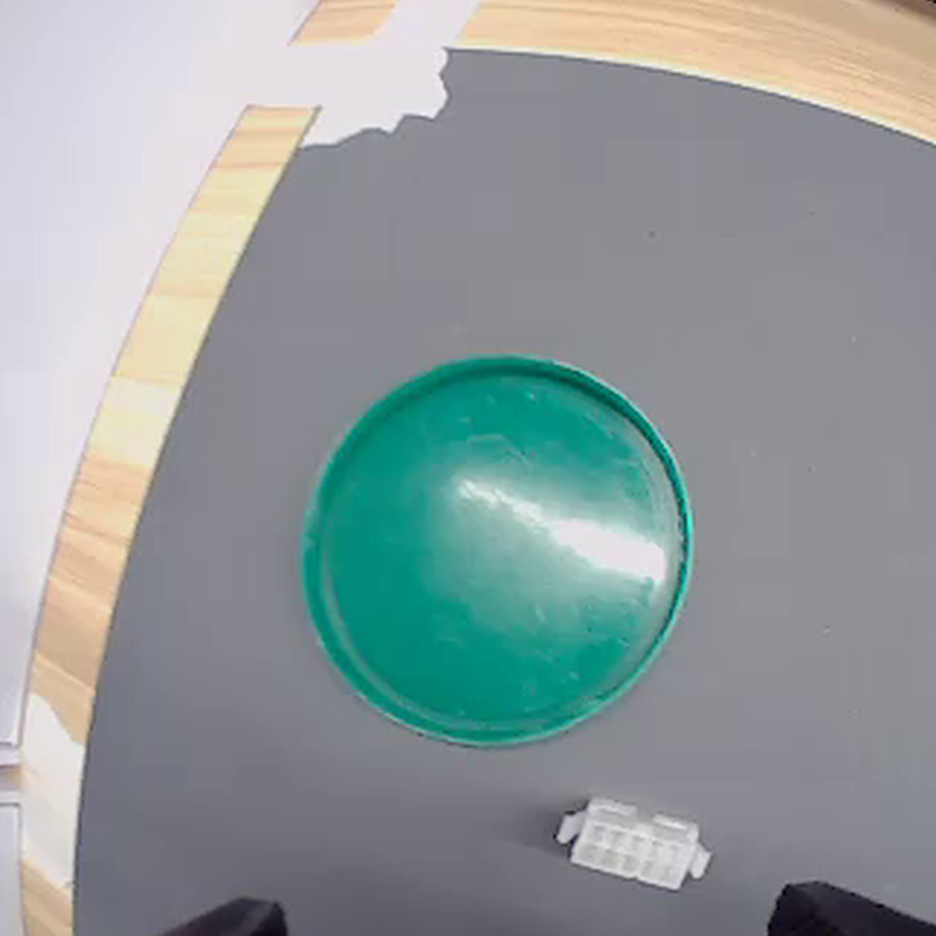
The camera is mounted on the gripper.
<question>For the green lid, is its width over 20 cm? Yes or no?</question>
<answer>no</answer>
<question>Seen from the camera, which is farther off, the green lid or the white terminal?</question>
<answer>the green lid</answer>
